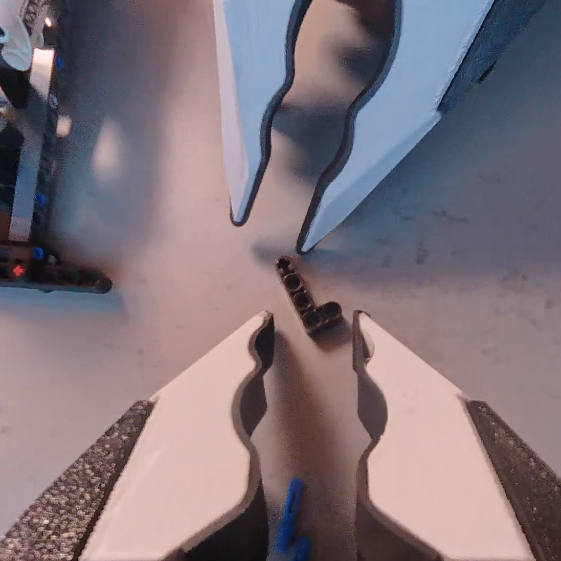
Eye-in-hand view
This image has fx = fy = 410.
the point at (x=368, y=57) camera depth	8 in
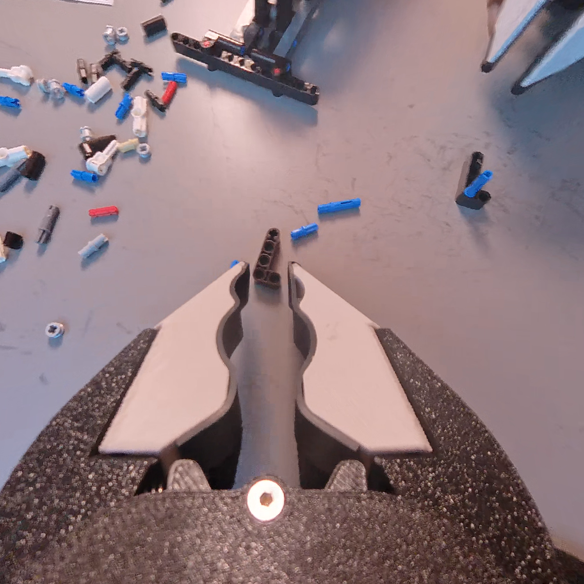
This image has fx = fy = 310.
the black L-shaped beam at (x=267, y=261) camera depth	7 in
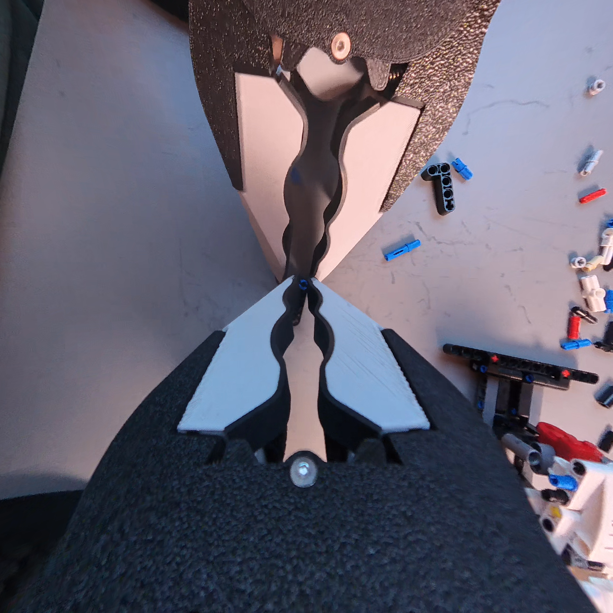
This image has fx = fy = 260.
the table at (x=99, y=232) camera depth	7 in
